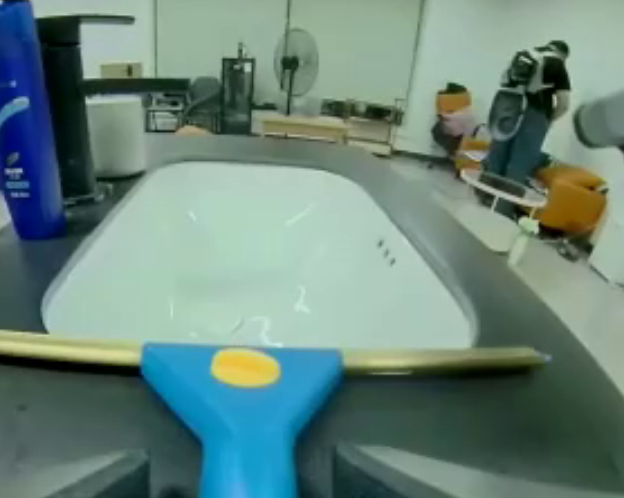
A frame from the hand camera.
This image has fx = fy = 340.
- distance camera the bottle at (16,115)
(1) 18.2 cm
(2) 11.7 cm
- 1
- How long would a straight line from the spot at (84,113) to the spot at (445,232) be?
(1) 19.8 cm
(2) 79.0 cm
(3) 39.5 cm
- 3
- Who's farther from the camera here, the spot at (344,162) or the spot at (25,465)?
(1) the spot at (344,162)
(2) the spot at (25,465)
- 1
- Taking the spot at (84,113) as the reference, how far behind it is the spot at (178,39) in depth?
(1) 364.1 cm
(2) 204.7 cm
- 1
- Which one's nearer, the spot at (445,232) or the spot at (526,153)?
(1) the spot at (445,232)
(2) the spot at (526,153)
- 1
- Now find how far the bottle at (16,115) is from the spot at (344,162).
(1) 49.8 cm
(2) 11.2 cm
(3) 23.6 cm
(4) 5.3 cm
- 1
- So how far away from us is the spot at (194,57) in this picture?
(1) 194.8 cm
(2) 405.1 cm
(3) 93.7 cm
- 2
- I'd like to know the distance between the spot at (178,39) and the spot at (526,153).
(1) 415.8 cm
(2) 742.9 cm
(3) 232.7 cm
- 1
